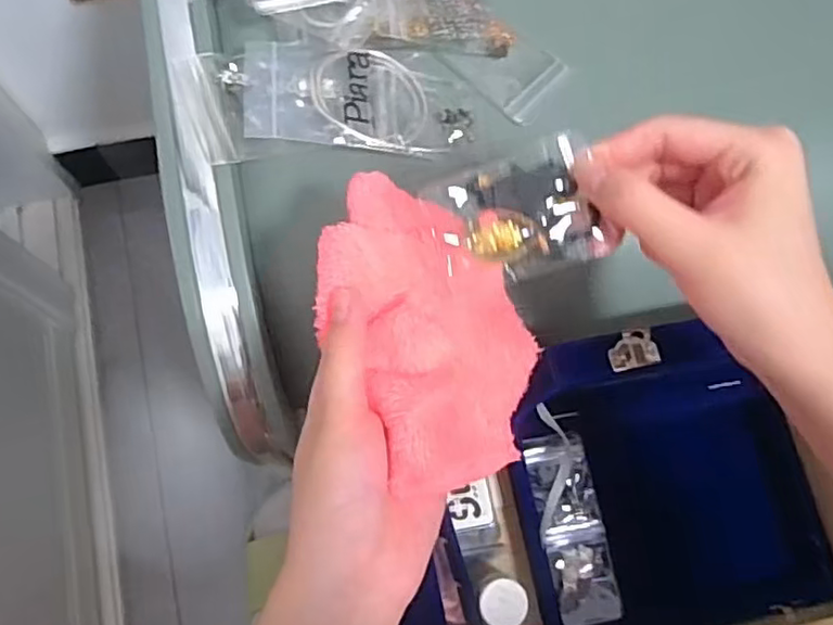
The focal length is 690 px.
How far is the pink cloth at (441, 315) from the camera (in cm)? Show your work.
Opposite edges: (351, 178), (493, 473)
True size ≈ 13.8 cm
Apparent size = √((493 − 351)² + (473 − 178)²) = 327 px
Distance from the camera = focal length × true size ÷ apparent size = 690 × 13.8 ÷ 327 = 29.1 cm
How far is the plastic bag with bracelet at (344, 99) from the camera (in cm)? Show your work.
Opposite edges: (242, 93), (474, 111)
True size ≈ 12.4 cm
Apparent size = √((474 − 242)² + (111 − 93)²) = 233 px
Distance from the camera = focal length × true size ÷ apparent size = 690 × 12.4 ÷ 233 = 36.7 cm
